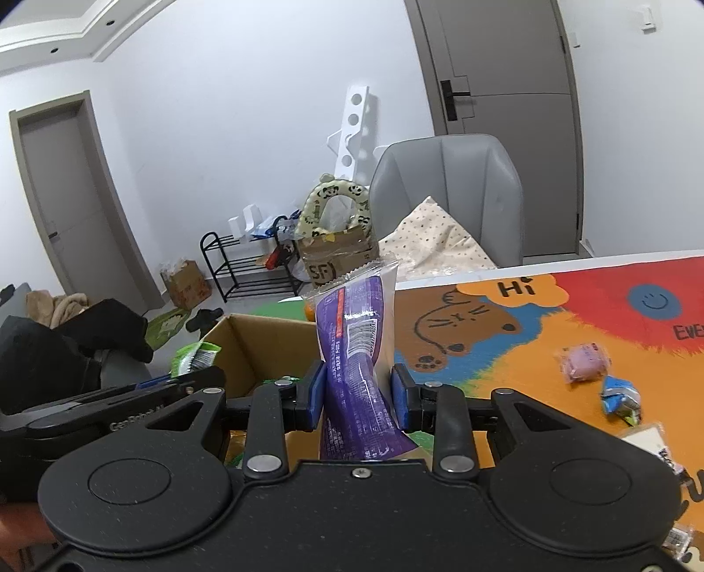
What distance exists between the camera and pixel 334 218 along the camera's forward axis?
169.3cm

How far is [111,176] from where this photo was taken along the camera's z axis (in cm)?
191.0

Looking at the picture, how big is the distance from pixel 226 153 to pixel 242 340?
193.6 cm

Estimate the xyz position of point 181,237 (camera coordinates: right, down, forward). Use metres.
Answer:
(-1.392, -0.414, 2.273)

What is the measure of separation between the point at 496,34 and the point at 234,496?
1956mm

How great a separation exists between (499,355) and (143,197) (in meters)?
2.742

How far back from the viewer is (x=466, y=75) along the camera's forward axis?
139.7cm

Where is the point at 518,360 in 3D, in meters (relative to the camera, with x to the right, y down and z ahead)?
(0.169, 0.074, 0.320)

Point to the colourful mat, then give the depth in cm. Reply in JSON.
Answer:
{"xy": [572, 308], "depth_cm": 36.4}

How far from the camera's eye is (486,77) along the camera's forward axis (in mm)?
1379

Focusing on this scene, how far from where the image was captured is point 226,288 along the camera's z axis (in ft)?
7.712

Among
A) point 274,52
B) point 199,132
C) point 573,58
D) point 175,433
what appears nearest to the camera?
point 175,433

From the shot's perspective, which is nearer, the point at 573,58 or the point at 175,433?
the point at 175,433

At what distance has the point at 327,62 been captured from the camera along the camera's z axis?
1.490 meters

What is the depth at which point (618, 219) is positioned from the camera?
3.907 feet

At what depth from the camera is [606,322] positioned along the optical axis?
0.322 m

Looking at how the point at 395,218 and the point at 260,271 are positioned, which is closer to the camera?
the point at 395,218

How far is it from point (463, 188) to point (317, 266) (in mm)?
1033
